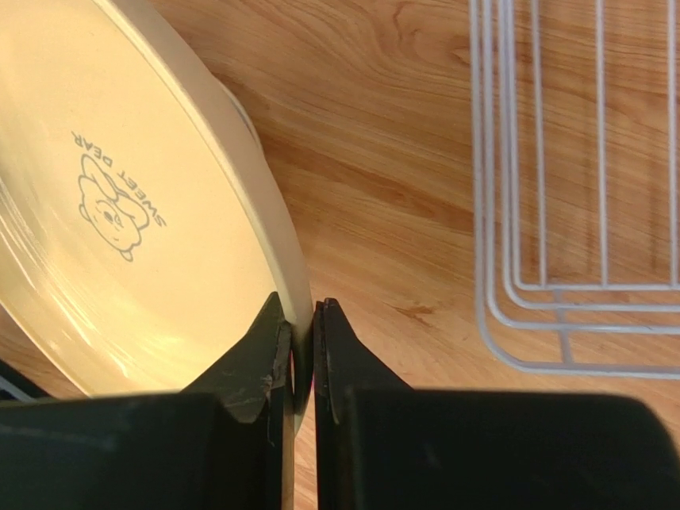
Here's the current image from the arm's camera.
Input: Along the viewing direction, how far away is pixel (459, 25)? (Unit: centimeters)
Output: Approx. 30.6 cm
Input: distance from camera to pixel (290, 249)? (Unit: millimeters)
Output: Approx. 113 mm
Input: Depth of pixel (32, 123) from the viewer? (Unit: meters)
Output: Approx. 0.169 m
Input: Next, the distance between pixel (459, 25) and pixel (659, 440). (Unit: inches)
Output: Approx. 12.3 in
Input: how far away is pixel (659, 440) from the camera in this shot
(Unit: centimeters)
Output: Approx. 3.4 cm
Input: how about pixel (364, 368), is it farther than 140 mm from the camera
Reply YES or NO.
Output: NO
